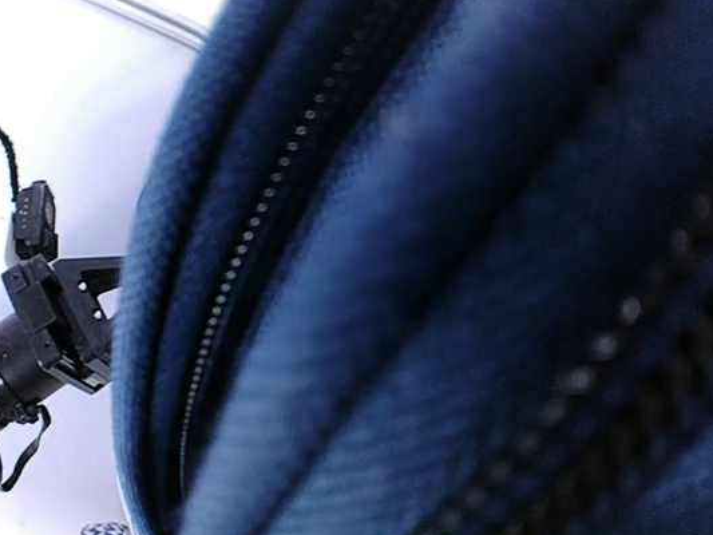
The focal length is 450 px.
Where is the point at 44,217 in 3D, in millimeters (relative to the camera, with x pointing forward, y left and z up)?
(258, 213, 34)

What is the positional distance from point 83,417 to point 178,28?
20.06 inches

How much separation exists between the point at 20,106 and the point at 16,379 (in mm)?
374

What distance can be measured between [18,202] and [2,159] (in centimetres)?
24.8

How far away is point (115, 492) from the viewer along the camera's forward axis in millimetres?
488

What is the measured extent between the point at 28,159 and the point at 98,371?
34.8cm

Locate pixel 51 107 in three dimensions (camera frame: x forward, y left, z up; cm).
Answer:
(43.3, 36.4, 18.8)

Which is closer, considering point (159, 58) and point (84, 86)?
point (84, 86)

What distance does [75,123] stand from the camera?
0.456 meters

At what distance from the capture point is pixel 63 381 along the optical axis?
0.728 ft

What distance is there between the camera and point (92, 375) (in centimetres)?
23.3

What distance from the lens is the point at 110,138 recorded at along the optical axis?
488 mm

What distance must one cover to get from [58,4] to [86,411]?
50.1 centimetres

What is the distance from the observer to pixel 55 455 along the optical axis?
1.450 feet

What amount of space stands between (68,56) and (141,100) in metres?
0.115

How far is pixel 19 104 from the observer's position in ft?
1.325

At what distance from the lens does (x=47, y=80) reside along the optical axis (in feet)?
1.392

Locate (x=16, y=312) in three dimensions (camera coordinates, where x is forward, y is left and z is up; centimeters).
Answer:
(20.1, 18.8, -2.4)

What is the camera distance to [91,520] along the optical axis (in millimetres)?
467
